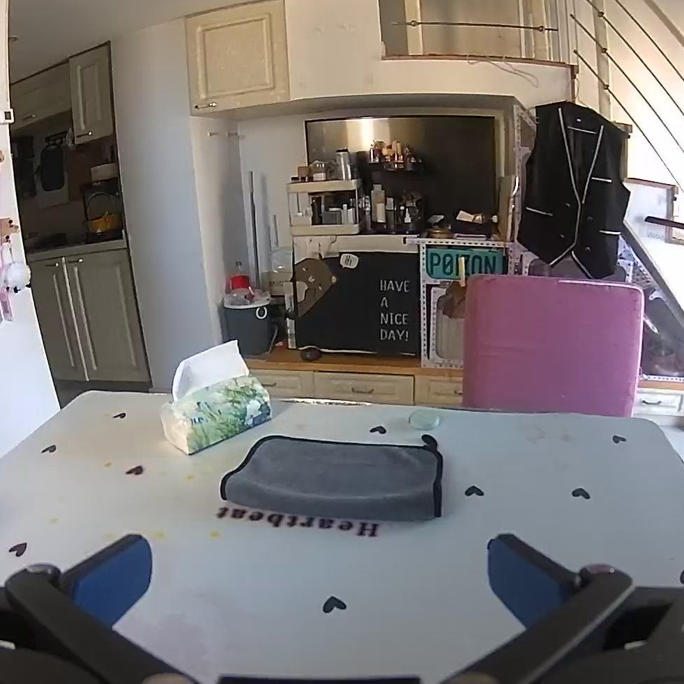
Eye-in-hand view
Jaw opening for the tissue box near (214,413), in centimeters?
around 9.3cm
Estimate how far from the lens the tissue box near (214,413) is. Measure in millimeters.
around 826mm
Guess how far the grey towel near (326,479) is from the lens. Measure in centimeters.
around 72.6cm
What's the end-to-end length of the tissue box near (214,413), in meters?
around 0.187m
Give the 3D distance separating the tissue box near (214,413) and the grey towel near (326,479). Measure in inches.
around 8.9in
